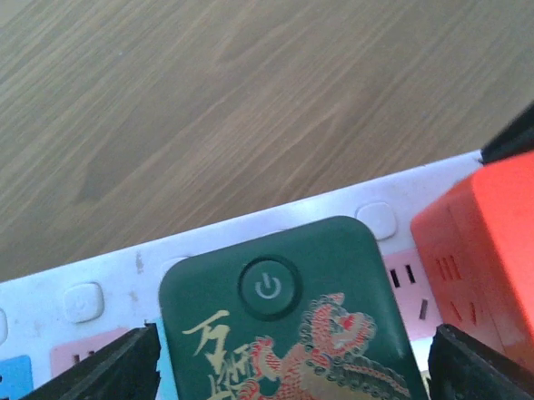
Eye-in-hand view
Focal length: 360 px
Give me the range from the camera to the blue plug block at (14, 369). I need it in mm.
141
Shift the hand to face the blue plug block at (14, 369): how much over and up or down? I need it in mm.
left by 111, down by 43
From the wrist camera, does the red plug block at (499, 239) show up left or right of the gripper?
right
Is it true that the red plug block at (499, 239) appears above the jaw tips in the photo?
yes
